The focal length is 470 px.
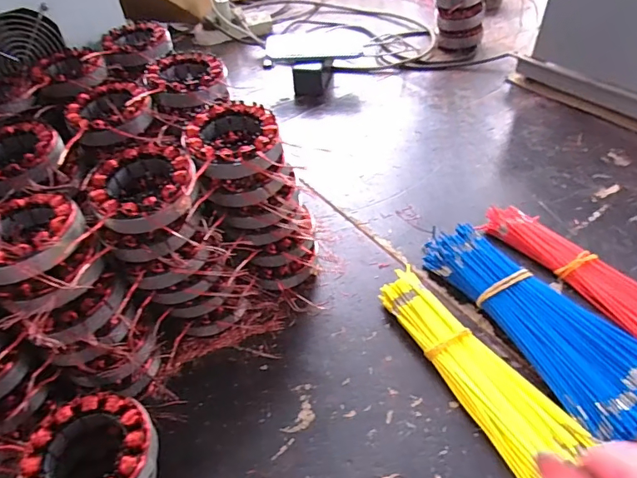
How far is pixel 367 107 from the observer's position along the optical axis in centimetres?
80.7

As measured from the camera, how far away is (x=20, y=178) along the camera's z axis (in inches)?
15.58

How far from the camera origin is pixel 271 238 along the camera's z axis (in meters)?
0.478

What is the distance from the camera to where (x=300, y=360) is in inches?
18.27

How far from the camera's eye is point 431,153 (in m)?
0.689

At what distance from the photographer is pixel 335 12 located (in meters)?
1.112

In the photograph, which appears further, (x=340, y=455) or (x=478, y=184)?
(x=478, y=184)

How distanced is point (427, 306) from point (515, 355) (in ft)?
0.300

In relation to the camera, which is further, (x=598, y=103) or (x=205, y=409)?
(x=598, y=103)

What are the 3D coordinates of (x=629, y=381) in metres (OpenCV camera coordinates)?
(0.258, 0.119, 0.401)

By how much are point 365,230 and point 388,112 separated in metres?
0.288

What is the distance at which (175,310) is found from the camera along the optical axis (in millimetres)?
452

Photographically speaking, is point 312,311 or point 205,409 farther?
point 312,311

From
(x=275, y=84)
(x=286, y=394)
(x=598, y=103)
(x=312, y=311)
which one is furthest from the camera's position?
(x=275, y=84)

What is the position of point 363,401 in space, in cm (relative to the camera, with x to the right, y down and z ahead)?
(4.0, 14.9, 42.7)

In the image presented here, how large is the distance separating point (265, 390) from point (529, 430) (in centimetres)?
22.9

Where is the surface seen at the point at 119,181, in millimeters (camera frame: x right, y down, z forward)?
(-171, -49, 391)

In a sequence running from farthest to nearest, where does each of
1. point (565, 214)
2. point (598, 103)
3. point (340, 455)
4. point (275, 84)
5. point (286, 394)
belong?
1. point (275, 84)
2. point (598, 103)
3. point (565, 214)
4. point (286, 394)
5. point (340, 455)

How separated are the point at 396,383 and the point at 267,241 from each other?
186mm

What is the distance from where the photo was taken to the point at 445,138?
2.338 ft

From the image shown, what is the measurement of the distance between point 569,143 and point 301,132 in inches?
15.69

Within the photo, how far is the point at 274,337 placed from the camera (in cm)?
48.3

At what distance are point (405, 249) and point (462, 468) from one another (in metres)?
0.243
